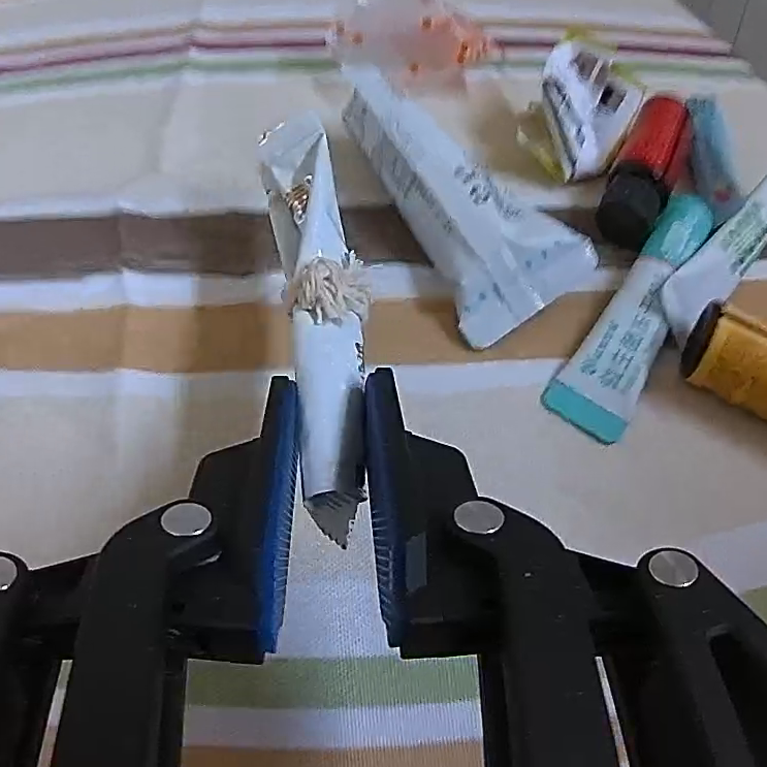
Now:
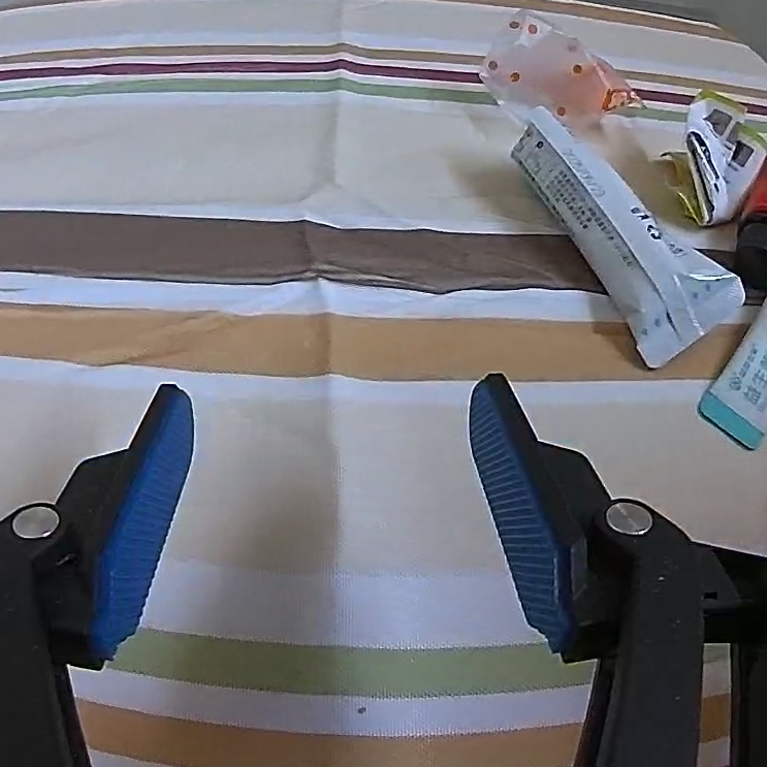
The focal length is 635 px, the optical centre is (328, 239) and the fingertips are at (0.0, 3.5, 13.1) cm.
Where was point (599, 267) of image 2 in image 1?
[423, 238]
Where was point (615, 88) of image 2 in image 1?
[470, 40]
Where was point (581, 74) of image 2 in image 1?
[433, 29]
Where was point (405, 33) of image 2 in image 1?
[266, 4]
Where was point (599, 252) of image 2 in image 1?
[421, 221]
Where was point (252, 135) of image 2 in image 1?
[90, 127]
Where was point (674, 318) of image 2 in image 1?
[504, 290]
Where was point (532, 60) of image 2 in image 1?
[380, 19]
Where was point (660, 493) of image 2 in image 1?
[506, 491]
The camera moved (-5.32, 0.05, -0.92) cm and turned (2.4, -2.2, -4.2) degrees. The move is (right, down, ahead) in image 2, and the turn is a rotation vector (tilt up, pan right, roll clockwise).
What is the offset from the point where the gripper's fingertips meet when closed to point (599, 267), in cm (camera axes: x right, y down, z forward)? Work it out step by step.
Match in image 1: (423, 238)
Lens distortion: too large to triangulate
Depth ≈ 19.1 cm
Right of the camera ≈ 8.7 cm
Down from the camera ≈ 0.9 cm
From the fingertips = (right, down, depth) - fingertips = (8.7, 0.9, 19.1) - (0.0, 3.5, 13.1) = (8.7, -2.6, 6.0) cm
Between the fingers? no
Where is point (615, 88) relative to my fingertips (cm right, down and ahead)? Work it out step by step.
Match in image 1: (470, 40)
Lens distortion: too large to triangulate
Depth ≈ 25.4 cm
Right of the camera ≈ 12.7 cm
Down from the camera ≈ -6.7 cm
From the fingertips = (right, down, depth) - fingertips = (12.7, -6.7, 25.4) - (0.0, 3.5, 13.1) = (12.7, -10.2, 12.3) cm
Between the fingers? no
